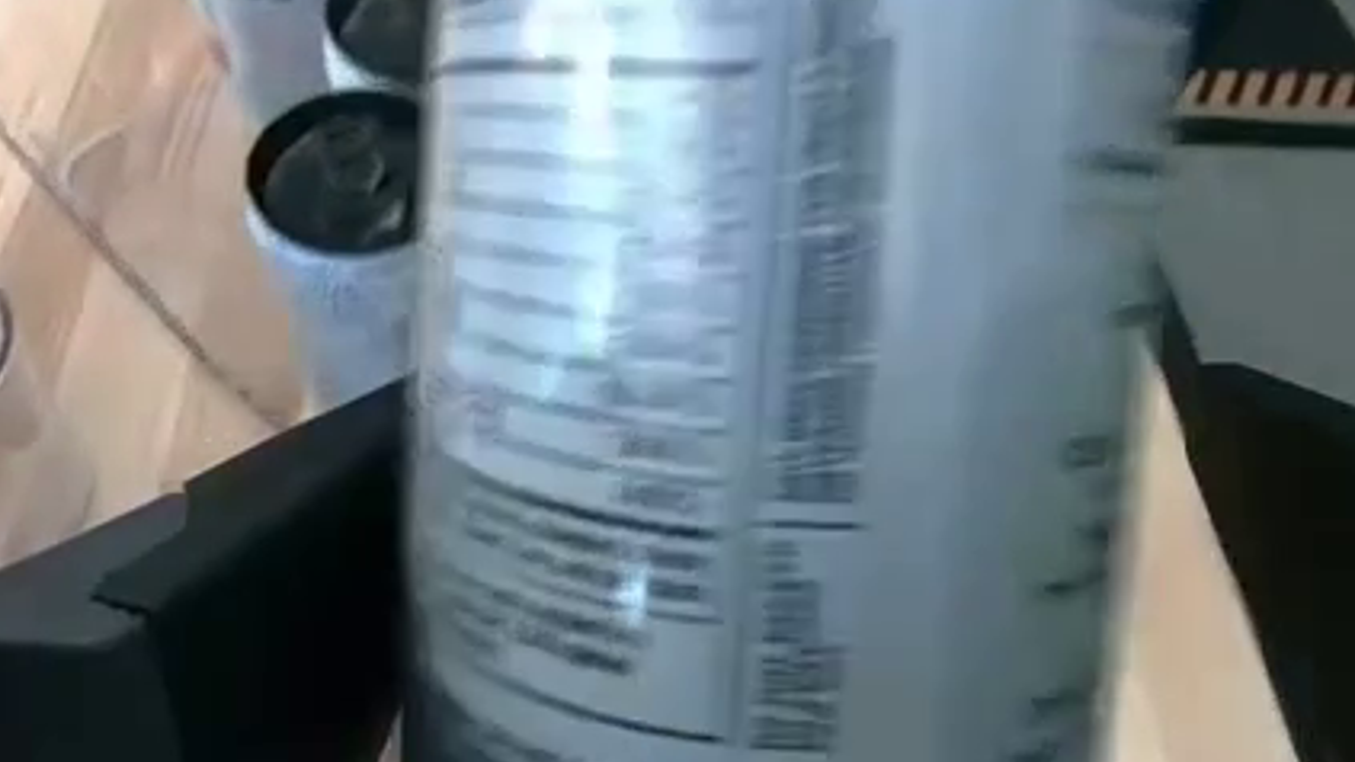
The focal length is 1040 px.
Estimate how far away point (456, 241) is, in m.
0.07
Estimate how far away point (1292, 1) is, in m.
2.16
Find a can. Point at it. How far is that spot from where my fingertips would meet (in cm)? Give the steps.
Where the fingertips would meet: at (852, 414), depth ≈ 11.0 cm
Can: at (751, 225), depth ≈ 6.0 cm
Forward = object depth − fingertip depth = 6.0 − 11.0 = -5.0 cm
Right of the fingertips ≈ -1.0 cm
Down from the fingertips ≈ -1.9 cm
Straight-line distance = √(forward² + right² + down²) = √((-5.0)² + (-1.0)² + (-1.9)²) = 5.4 cm
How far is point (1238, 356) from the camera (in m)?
1.59
